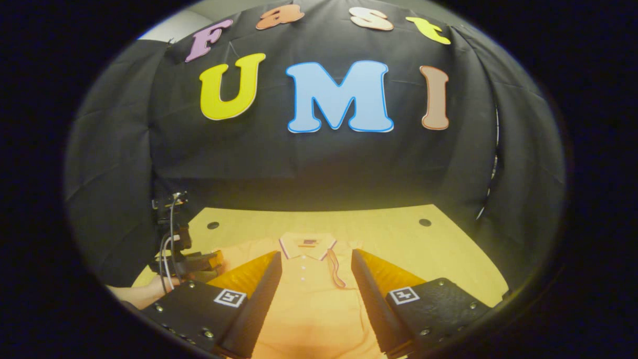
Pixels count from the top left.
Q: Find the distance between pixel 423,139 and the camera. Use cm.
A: 54.0
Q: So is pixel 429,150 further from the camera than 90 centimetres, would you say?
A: no
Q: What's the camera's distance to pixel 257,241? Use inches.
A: 17.9
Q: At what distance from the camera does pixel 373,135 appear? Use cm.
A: 53.9
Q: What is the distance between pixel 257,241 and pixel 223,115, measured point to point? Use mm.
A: 525
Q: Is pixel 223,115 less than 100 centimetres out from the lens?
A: yes
